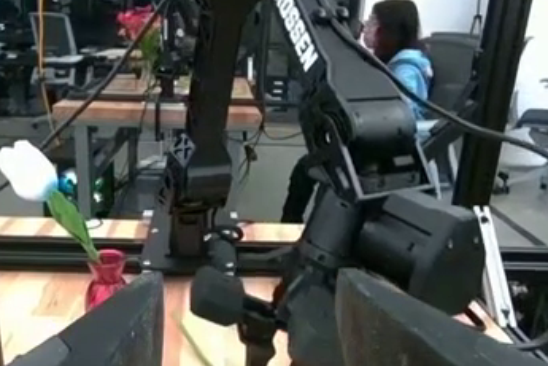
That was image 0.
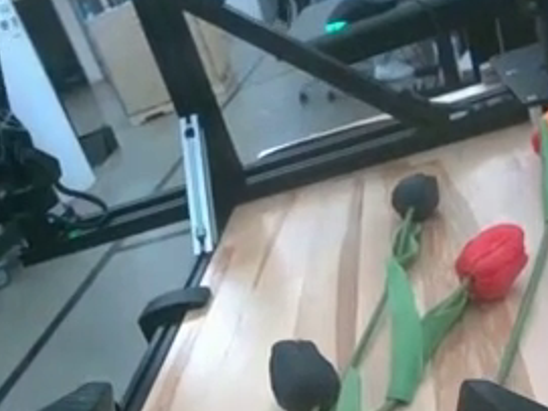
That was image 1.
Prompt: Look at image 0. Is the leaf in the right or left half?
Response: left

